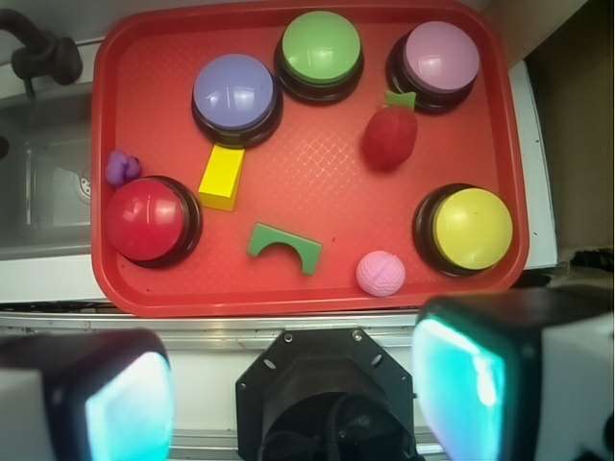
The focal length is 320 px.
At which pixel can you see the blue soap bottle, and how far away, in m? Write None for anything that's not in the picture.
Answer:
None
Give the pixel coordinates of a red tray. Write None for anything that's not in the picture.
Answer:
(317, 182)
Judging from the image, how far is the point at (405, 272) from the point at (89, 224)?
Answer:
They're about 0.306 m apart.
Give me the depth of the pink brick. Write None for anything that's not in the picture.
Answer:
None
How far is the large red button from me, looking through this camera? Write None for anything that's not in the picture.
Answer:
0.269 m.
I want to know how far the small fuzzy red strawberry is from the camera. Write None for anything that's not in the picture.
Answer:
That's 0.268 m.
